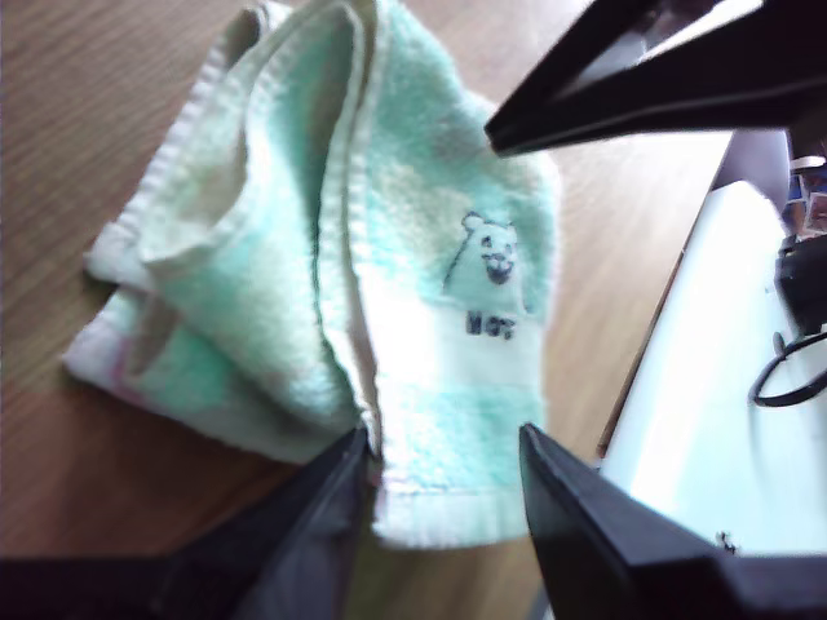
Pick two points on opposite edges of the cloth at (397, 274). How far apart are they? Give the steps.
Actual size ~ 12.1 cm
Edges: (162, 148), (539, 350)
Apparent size = sqrt((539 - 162)**2 + (350 - 148)**2) = 428 px
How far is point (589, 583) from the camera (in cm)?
9.0
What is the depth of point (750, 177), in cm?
42.6
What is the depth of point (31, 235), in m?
0.13
